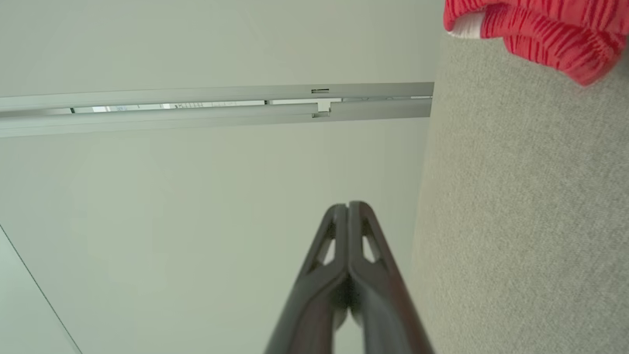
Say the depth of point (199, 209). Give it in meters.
0.878 meters

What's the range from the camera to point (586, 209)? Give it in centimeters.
17.1 centimeters

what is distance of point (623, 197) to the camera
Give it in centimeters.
15.0 centimeters

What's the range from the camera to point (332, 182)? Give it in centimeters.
85.8 centimeters

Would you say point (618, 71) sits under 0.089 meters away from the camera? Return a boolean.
false

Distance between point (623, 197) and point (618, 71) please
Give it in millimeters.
53 millimeters

